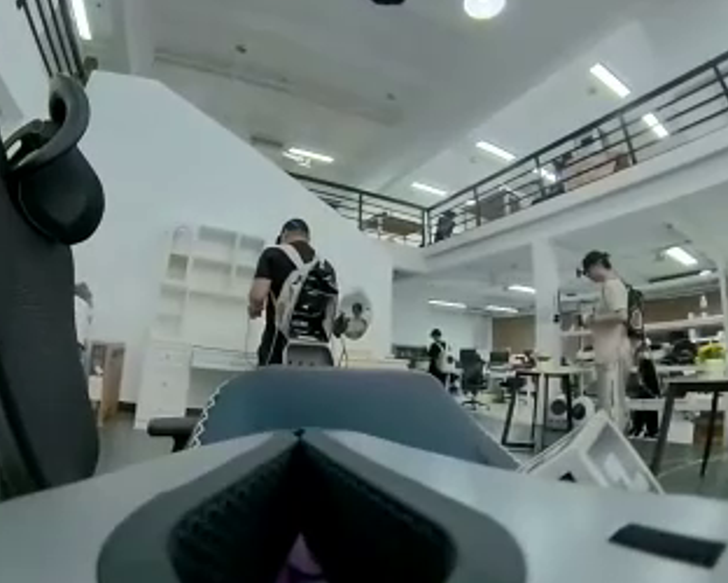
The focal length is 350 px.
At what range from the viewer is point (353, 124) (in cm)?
642.2

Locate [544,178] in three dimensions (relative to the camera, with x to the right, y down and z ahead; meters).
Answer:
(2.406, -1.435, 4.359)

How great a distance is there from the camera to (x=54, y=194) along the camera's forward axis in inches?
13.99

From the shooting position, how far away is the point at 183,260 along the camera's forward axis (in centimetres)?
270.6

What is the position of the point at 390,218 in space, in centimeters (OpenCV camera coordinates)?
(46.4, -122.1, 582.2)

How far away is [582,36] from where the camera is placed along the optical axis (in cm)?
385.8

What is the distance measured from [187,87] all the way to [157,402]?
5848 mm

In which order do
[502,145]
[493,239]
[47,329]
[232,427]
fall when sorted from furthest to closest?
[502,145] → [493,239] → [47,329] → [232,427]

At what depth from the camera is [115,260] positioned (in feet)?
8.076

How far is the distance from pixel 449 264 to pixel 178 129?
4.231m

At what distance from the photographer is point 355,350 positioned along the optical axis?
3562 mm

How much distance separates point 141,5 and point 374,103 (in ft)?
13.419

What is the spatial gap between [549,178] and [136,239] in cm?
482.7

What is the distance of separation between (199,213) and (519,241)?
3.739m

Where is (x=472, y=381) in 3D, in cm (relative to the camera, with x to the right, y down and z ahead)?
(229.4, 187.9, 734.1)

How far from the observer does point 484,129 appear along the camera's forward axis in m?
6.101

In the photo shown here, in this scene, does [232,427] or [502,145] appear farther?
[502,145]

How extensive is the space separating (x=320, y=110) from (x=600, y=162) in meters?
4.733

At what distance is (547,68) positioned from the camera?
448.3 cm

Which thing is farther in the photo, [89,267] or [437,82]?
[437,82]

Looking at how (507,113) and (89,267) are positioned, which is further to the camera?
(507,113)

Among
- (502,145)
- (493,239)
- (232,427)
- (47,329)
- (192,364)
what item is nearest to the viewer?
(232,427)

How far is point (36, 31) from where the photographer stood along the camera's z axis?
1495 mm
